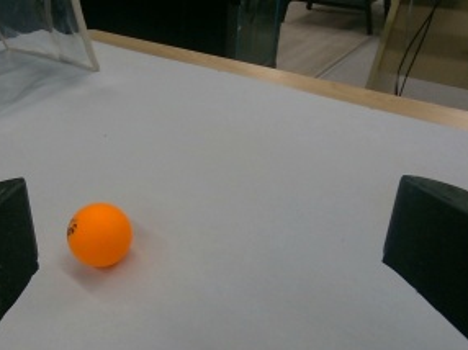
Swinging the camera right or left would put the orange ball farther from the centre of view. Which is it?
right

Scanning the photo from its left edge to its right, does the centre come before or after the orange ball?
after

